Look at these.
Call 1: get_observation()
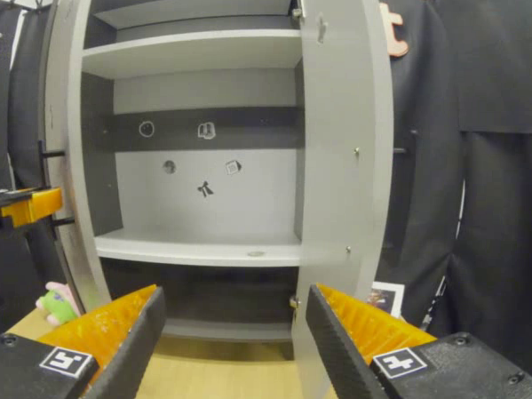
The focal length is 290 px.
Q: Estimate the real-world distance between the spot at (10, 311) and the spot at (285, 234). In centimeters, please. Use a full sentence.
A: The actual distance between the spot at (10, 311) and the spot at (285, 234) is close to 115.1 cm.
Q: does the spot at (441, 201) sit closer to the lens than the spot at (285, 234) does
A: No.
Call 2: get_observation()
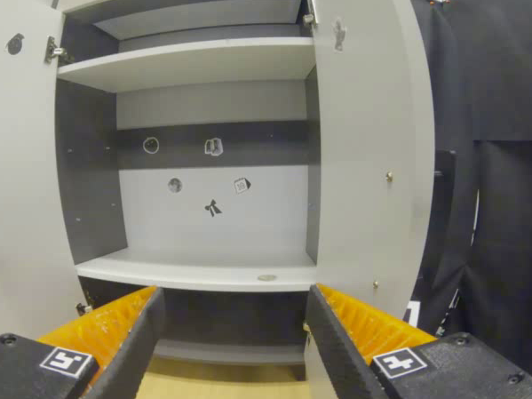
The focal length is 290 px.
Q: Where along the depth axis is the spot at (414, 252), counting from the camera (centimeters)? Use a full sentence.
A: In this image, the depth of the spot at (414, 252) is roughly 16.6 cm.
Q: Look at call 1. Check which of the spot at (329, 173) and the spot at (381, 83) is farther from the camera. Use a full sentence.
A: Of the spot at (329, 173) and the spot at (381, 83), the more distant from the viewpoint is the spot at (329, 173).
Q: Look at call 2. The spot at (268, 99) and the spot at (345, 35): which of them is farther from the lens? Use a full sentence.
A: Checking the spot at (268, 99) against the spot at (345, 35), the farther from the camera turns out to be the spot at (268, 99).
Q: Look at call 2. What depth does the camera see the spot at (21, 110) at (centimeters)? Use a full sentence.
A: The range from the camera to the spot at (21, 110) is 31.1 cm.
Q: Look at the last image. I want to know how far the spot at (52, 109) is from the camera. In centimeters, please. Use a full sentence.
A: From the look of it, the spot at (52, 109) is 38.8 cm from the camera.
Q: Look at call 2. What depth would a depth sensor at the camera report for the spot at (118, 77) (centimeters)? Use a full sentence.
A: The camera is separated from the spot at (118, 77) by 47.8 cm.
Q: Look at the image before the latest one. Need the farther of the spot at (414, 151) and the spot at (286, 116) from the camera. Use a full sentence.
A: When the spot at (414, 151) and the spot at (286, 116) are compared by camera distance, the farther is the spot at (414, 151).
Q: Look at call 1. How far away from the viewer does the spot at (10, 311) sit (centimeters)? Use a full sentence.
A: Along the camera's viewing axis, the spot at (10, 311) is 71.2 cm out.
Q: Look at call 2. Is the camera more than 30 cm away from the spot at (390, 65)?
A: No.
